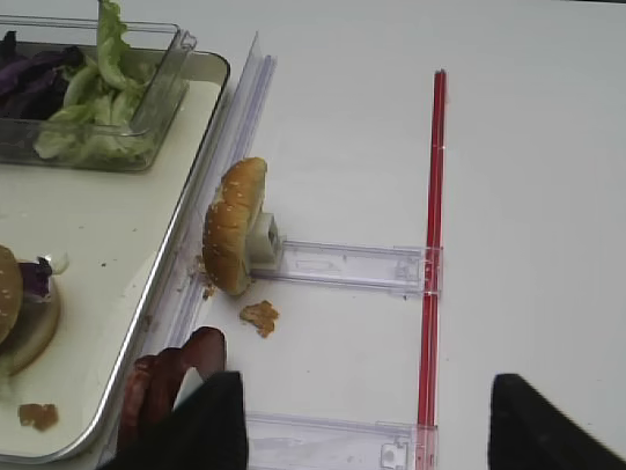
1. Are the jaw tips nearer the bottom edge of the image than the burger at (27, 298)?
yes
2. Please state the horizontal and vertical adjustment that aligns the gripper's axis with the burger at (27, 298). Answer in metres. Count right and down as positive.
-0.207, 0.075
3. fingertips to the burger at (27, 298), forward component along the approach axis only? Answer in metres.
0.217
